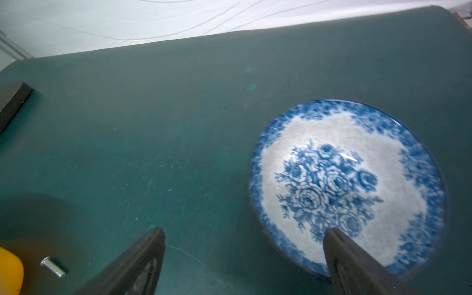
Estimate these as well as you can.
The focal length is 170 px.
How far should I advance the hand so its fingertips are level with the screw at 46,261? 0.044 m
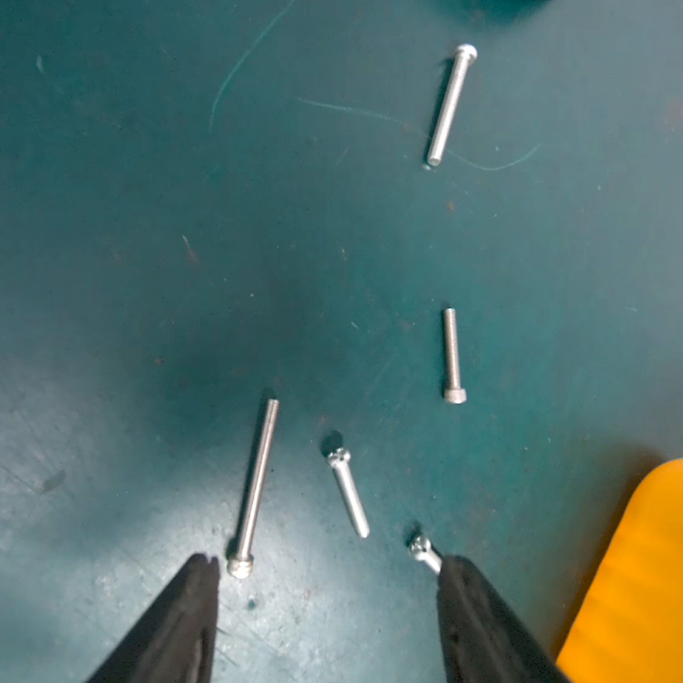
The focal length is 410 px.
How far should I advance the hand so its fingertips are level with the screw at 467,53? 0.124 m
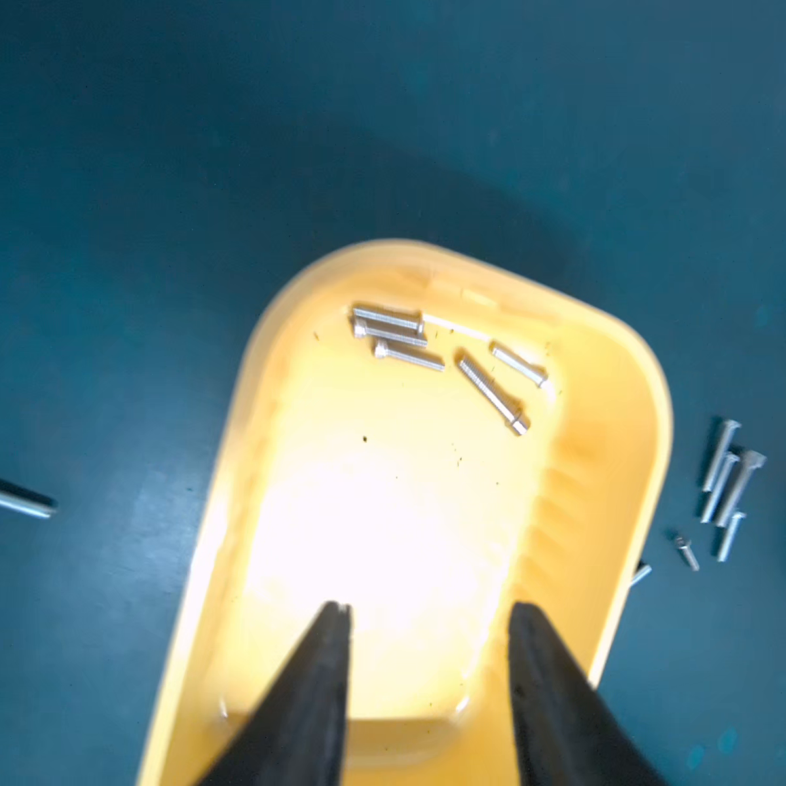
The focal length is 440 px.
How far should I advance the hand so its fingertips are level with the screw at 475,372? 0.129 m
